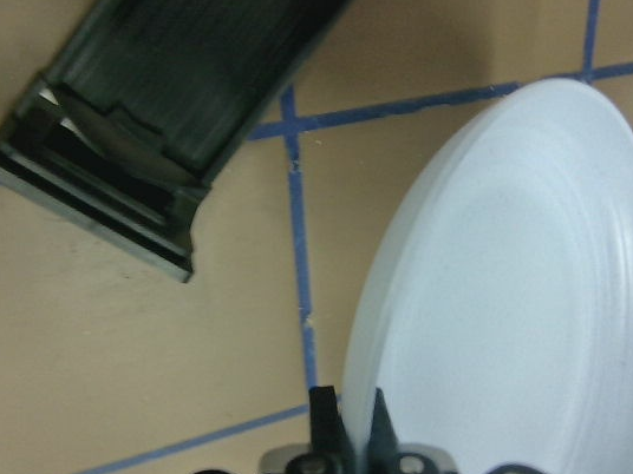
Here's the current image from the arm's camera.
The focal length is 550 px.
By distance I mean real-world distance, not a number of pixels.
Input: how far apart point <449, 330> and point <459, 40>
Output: 25.9 cm.
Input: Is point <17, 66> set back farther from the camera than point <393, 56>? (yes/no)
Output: No.
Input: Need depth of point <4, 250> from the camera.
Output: 32.5 cm.
